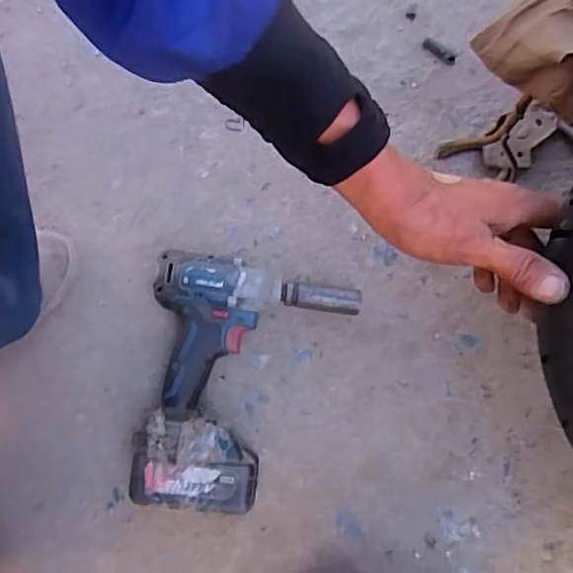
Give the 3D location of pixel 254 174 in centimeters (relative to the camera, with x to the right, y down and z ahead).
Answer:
(-3.6, -12.5, 64.1)

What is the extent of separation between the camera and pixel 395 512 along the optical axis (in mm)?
576

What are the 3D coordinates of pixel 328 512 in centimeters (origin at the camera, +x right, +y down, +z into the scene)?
(4.2, 22.6, 57.5)

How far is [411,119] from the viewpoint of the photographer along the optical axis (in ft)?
2.210

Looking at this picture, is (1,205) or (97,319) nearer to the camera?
(1,205)

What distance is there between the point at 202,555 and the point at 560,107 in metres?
0.507

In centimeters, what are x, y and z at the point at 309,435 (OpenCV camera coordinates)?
(2.4, 15.3, 59.2)

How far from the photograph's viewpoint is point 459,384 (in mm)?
605

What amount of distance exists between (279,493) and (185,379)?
5.99 inches

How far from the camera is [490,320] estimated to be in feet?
2.023

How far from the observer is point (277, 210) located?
25.10 inches

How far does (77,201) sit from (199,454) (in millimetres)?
315

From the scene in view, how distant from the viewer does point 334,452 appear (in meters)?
0.588

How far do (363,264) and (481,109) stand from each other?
23.6 cm

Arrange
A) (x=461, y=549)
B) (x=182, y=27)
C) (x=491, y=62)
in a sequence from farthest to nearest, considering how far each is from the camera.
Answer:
(x=461, y=549) > (x=491, y=62) > (x=182, y=27)

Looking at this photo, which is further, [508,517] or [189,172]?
[189,172]

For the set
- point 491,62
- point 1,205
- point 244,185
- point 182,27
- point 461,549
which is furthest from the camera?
point 244,185

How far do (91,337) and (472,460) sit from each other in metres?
0.417

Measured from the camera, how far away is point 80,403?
60.2cm

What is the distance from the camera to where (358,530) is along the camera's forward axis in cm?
57.1

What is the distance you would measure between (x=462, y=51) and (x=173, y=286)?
0.438m

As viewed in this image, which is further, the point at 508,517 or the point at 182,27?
the point at 508,517

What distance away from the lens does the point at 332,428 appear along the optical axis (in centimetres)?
59.2
